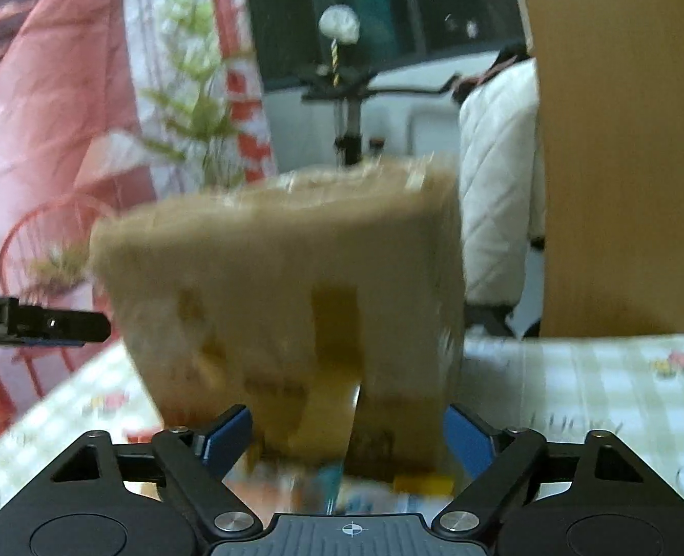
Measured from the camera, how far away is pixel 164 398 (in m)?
0.330

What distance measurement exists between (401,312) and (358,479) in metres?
0.152

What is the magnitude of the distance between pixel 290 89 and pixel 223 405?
1.591m

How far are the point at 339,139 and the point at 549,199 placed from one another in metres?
0.943

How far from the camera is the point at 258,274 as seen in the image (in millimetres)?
222

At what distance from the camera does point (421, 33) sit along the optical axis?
1.325 meters

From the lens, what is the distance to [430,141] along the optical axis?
4.490ft

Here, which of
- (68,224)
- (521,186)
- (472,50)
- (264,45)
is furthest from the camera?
(264,45)

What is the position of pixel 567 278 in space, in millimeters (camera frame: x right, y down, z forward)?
(343, -8, 514)

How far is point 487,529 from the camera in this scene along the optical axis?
50 millimetres

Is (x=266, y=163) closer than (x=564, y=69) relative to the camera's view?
No

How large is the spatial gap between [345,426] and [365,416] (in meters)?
0.044

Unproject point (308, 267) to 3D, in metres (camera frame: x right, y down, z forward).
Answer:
(-0.018, -0.006, 0.209)

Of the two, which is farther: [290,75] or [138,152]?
[290,75]

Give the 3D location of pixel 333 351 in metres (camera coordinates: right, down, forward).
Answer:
(-0.005, 0.044, 0.228)

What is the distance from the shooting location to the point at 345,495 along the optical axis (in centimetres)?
23.8

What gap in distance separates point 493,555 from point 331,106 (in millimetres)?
1824

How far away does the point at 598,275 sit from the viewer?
0.469 metres

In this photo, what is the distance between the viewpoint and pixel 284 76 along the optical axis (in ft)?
5.387

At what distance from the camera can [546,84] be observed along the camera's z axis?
429 millimetres

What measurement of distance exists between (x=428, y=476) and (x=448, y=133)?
128.0 centimetres

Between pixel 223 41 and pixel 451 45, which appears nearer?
pixel 223 41

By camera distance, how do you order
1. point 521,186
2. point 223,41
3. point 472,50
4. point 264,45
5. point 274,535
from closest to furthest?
point 274,535, point 521,186, point 223,41, point 472,50, point 264,45
